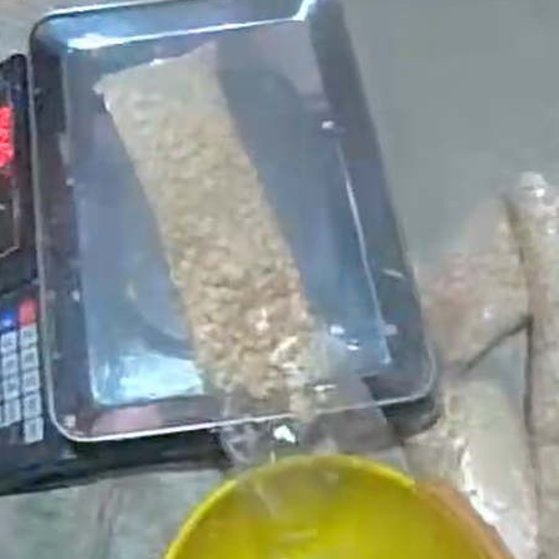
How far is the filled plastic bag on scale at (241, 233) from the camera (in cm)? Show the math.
Endpoints: (136, 65), (314, 451)
Physical size ≈ 27.6 cm
Size in the image = √((314 - 136)² + (451 - 65)²) = 425 px
Focal length ≈ 870 px
Distance = focal length · physical size / size in the image = 870 · 27.6 / 425 = 56.5 cm
